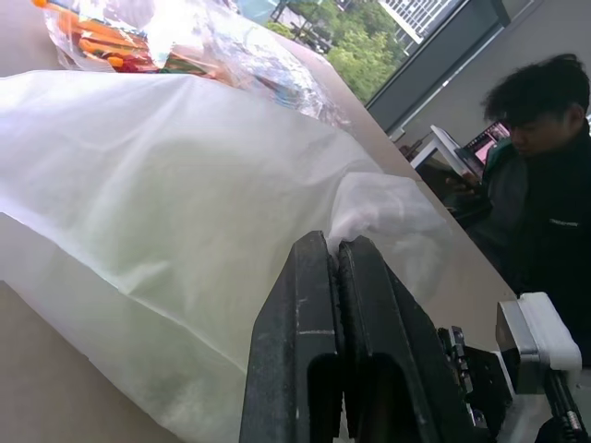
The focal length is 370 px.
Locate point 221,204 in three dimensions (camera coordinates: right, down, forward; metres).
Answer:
(-0.023, -0.006, 0.115)

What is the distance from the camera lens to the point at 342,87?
2.558ft

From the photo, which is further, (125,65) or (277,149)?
(125,65)

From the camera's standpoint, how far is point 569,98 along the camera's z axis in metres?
0.864

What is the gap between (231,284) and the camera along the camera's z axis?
4.12 inches

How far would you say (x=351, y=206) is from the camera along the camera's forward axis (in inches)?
3.87

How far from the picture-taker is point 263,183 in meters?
0.118

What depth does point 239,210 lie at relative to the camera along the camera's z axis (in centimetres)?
11.4

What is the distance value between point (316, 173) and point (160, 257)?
2.21 inches

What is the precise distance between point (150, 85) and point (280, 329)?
0.394 feet

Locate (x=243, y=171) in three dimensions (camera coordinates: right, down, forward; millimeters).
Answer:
(-17, -17, 119)

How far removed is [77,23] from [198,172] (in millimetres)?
235

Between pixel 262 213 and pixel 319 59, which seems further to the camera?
pixel 319 59

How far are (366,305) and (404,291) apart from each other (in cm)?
1.0

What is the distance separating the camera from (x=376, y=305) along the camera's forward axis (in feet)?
0.213

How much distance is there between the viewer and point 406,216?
10.7cm

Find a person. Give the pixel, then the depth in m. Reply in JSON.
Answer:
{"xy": [545, 176], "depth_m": 0.905}

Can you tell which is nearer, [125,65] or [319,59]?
[125,65]
